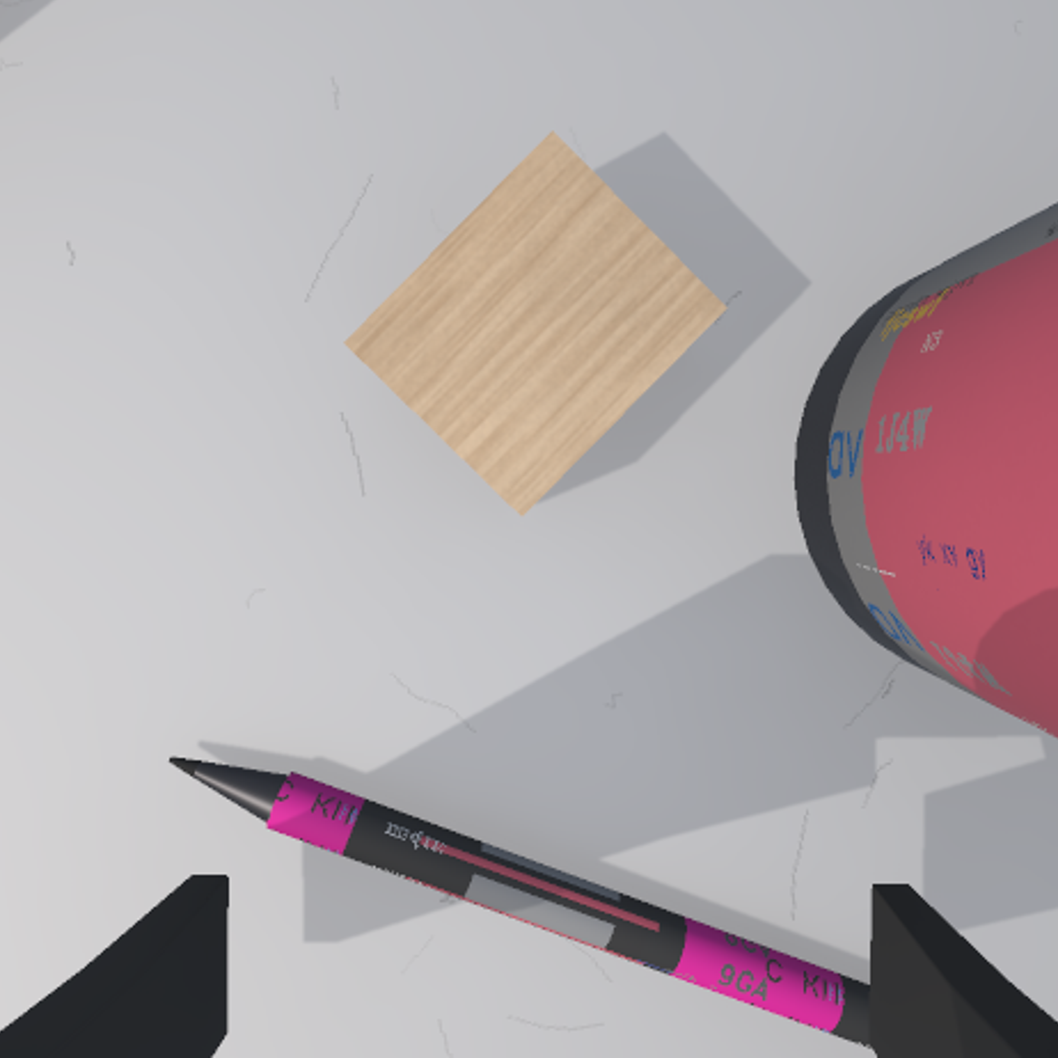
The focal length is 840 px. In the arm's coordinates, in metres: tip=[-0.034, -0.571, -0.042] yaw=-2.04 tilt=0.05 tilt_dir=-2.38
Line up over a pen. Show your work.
Pen: at (543, 896)
Spot straight below the gripper: (547, 918)
Offset right in the image ≈ -0.001 m
Offset up in the image ≈ 0.003 m
Image right, in the arm's axes = (cos(yaw), sin(yaw)) = (cos(-2.04), sin(-2.04)) = (-0.452, -0.892)
Image up, in the arm's axes = (-sin(yaw), cos(yaw)) = (0.892, -0.452)
Move = offset right × image right + offset up × image up = -0.001 × (-0.452, -0.892) + 0.003 × (0.892, -0.452) = (0.003, 0.000) m
New position = tip + move = (-0.034, -0.571) + (0.003, 0.000) = (-0.031, -0.571) m
Distance to move = √(0.003² + 0.000²) = 0.003 m
Lined up already (within 0.02 m)? 0.003 < 0.02, so yes
